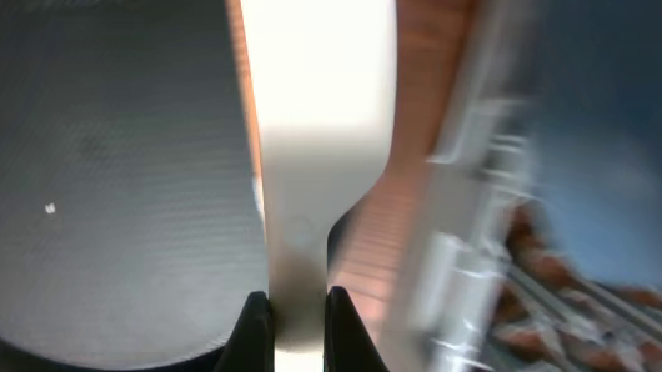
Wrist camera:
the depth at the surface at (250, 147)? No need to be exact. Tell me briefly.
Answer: Roughly 11in from the viewpoint.
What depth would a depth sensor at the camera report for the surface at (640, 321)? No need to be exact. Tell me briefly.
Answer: Close to 12in.
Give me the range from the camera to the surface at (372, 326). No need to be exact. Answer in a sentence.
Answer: The surface at (372, 326) sits about 12in away.
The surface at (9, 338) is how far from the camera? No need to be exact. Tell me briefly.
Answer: Estimated at 11in.
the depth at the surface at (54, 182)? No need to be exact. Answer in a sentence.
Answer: That's 11in.
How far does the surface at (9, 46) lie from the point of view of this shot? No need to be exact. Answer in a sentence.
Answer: Its depth is about 10in.
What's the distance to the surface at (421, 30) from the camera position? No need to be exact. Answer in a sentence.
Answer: I'd estimate 10in.
